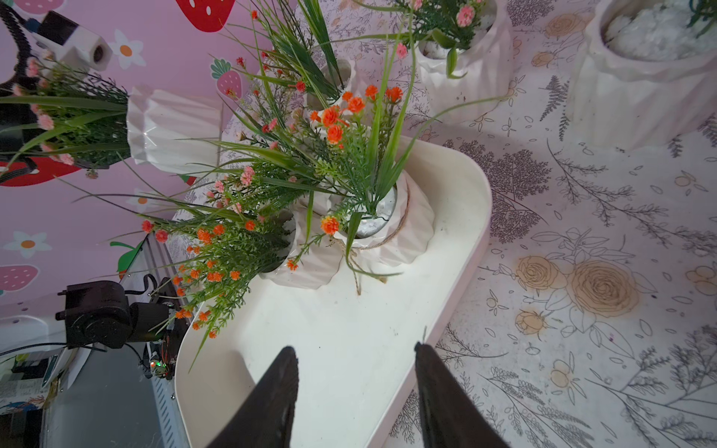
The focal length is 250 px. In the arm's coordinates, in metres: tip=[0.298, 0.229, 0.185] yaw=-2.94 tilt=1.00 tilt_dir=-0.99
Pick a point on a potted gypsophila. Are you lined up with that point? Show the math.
Potted gypsophila: pixel (643, 87)
Where the gripper would land if it went straight down: (448, 353)
Error right in the picture ≈ 0.158 m
Error up in the picture ≈ 0.148 m
Picture right, in the arm's axes = (cos(yaw), sin(yaw)) = (cos(-2.94), sin(-2.94)) = (-0.980, -0.200)
Picture up, in the arm's axes = (-sin(yaw), cos(yaw)) = (0.200, -0.980)
Move = error right · picture right + error up · picture up = 0.158 · (-0.980, -0.200) + 0.148 · (0.200, -0.980) = (-0.125, -0.177) m
Target = tip + move = (0.298, 0.229) + (-0.125, -0.177) = (0.173, 0.052) m
Distance to move = √((-0.125)² + (-0.177)²) = 0.217 m
Lined up (within 0.02 m)? 0.217 ≥ 0.02, so no
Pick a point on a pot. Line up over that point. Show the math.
Pot: pixel (168, 117)
Where the gripper would land if it went straight down: (448, 353)
Error right in the picture ≈ -0.195 m
Error up in the picture ≈ 0.189 m
Picture right, in the arm's axes = (cos(yaw), sin(yaw)) = (cos(-2.94), sin(-2.94)) = (-0.980, -0.200)
Picture up, in the arm's axes = (-sin(yaw), cos(yaw)) = (0.200, -0.980)
Move = error right · picture right + error up · picture up = -0.195 · (-0.980, -0.200) + 0.189 · (0.200, -0.980) = (0.229, -0.146) m
Target = tip + move = (0.298, 0.229) + (0.229, -0.146) = (0.527, 0.083) m
Distance to move = √(0.229² + (-0.146)²) = 0.272 m
Lined up before the move (within 0.02 m)? 0.272 ≥ 0.02, so no
